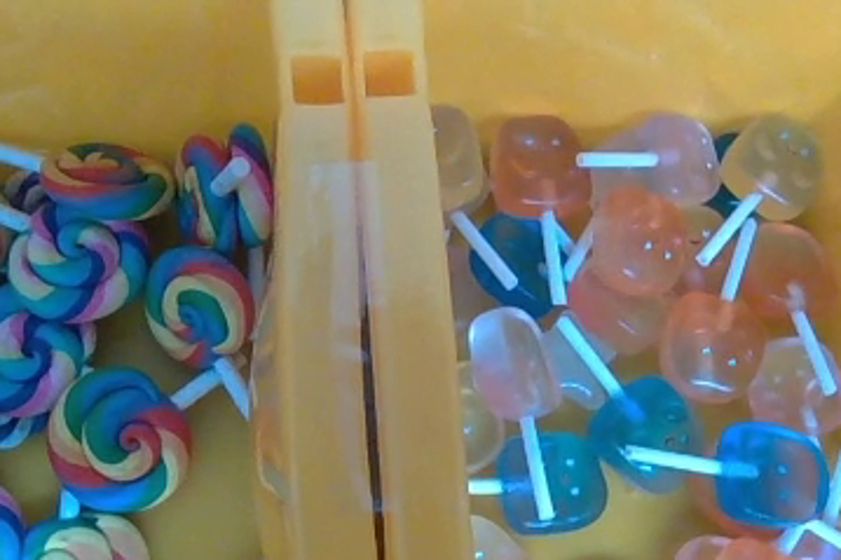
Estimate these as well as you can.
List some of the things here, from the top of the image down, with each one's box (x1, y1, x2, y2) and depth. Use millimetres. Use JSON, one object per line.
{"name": "translucent lollipop", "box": [431, 105, 518, 291], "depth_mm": 189}
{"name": "translucent lollipop", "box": [576, 112, 719, 206], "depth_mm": 204}
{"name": "translucent lollipop", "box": [696, 115, 822, 265], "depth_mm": 207}
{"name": "translucent lollipop", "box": [490, 115, 593, 305], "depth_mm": 198}
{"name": "translucent lollipop", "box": [658, 223, 766, 403], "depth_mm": 199}
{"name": "swirl lollipop", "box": [145, 246, 255, 417], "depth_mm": 184}
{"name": "translucent lollipop", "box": [469, 307, 562, 520], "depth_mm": 186}
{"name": "swirl lollipop", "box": [49, 368, 192, 513], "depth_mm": 179}

